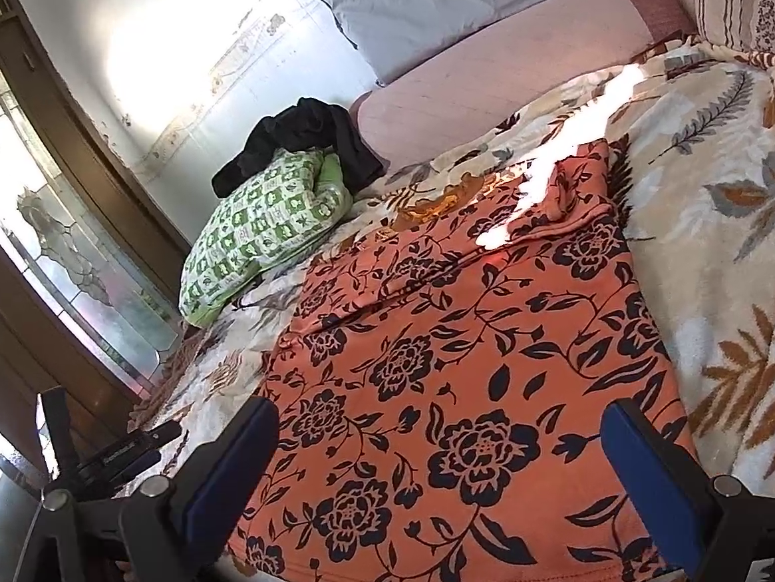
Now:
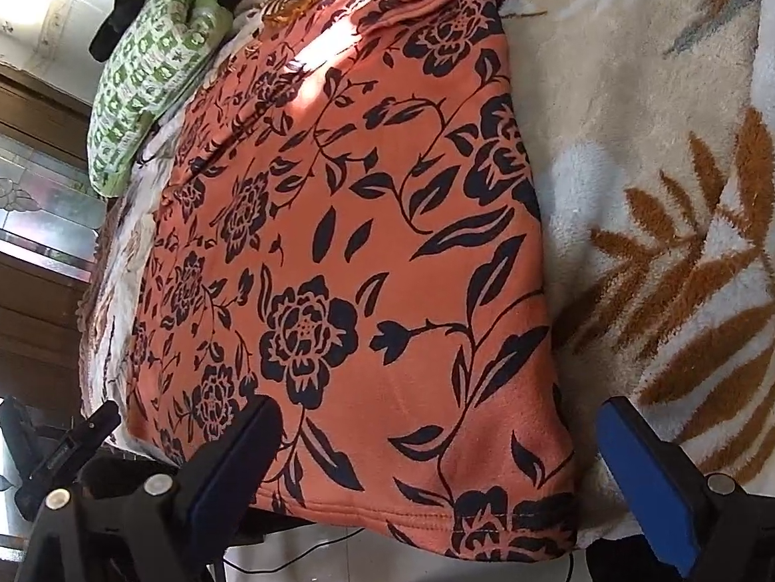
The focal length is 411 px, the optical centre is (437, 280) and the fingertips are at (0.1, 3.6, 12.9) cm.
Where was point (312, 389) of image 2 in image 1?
[490, 490]
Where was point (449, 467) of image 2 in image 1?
[621, 523]
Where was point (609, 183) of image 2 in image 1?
[710, 339]
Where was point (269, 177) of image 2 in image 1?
[431, 339]
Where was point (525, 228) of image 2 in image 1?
[665, 367]
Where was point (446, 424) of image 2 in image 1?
[619, 493]
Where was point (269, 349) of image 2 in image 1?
[440, 464]
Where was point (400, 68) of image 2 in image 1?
[552, 272]
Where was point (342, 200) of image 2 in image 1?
[514, 360]
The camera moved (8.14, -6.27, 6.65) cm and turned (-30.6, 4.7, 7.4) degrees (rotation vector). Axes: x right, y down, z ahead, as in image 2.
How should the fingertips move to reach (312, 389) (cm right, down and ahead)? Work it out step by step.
In image 1: (490, 490)
Lens distortion: too large to triangulate
Estimated depth: about 19.3 cm
Right of the camera: about -6.2 cm
Down from the camera: about 5.4 cm
From the fingertips = (right, down, depth) - fingertips = (-6.2, 5.4, 19.3) - (0.1, 3.6, 12.9) = (-6.3, 1.8, 6.4) cm
Between the fingers? no
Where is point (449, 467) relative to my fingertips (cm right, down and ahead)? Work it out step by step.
In image 1: (621, 523)
Lens distortion: too large to triangulate
Estimated depth: about 14.4 cm
Right of the camera: about 0.4 cm
Down from the camera: about 7.1 cm
From the fingertips = (right, down, depth) - fingertips = (0.4, 7.1, 14.4) - (0.1, 3.6, 12.9) = (0.3, 3.5, 1.5) cm
Between the fingers? no
